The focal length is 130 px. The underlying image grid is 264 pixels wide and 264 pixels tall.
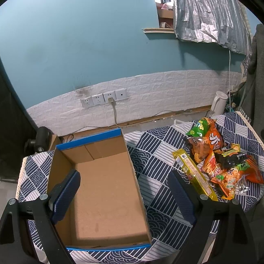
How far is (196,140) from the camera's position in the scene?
1.173 feet

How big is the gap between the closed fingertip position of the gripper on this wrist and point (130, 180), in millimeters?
249

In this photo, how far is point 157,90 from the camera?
89.0 cm

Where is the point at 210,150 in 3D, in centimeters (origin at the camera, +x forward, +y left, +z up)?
(33.5, -24.8, -5.4)

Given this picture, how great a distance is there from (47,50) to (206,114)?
1.389 metres

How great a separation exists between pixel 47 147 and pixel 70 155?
640 millimetres

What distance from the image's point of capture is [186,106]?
1.038 metres

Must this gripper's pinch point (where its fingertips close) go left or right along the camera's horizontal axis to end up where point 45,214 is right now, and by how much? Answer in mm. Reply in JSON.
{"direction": "left", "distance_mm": 42}

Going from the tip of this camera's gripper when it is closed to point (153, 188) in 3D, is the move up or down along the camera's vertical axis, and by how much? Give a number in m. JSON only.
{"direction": "down", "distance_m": 0.114}

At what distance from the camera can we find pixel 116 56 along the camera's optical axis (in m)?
0.669

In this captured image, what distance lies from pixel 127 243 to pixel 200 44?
44.62 inches

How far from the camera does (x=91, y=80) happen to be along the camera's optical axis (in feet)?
2.447

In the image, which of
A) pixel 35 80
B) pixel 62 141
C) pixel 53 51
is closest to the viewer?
pixel 53 51

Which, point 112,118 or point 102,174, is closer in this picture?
point 102,174

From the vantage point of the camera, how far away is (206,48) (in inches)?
26.02

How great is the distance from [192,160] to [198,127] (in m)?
0.120

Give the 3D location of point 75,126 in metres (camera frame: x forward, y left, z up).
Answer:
(0.982, 0.478, 0.049)

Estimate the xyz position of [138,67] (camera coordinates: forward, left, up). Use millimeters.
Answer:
(740, -46, 427)

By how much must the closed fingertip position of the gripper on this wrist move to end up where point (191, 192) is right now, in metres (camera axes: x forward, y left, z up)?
(-0.052, -0.054, -0.004)

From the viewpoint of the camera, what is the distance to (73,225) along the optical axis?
0.254 metres

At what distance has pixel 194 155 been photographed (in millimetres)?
359

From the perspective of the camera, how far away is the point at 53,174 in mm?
289

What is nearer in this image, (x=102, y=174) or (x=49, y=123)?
(x=102, y=174)

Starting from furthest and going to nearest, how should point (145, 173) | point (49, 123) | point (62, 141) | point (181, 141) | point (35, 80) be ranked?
point (62, 141), point (49, 123), point (35, 80), point (181, 141), point (145, 173)

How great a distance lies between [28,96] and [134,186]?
0.971 m

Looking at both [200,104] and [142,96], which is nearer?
[142,96]

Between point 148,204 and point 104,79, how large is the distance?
2.469ft
